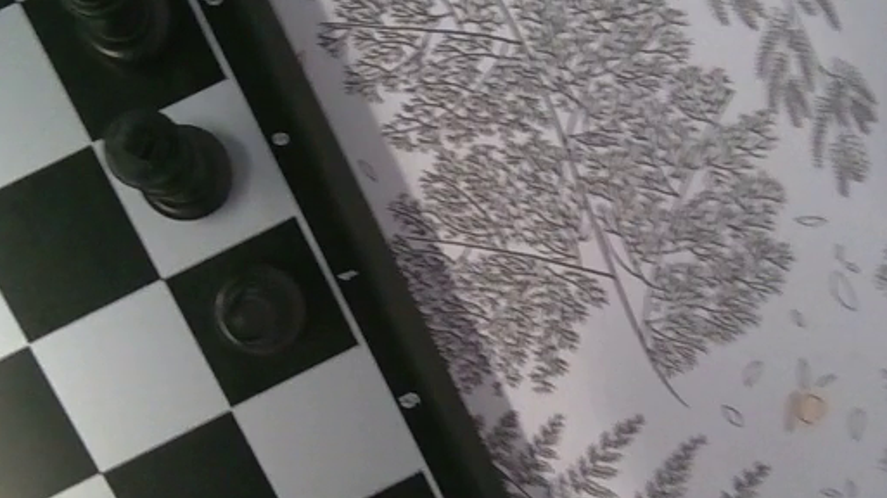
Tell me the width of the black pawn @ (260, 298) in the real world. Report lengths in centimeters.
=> 1.9 cm.
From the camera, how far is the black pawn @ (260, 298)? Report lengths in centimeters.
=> 15.8 cm.
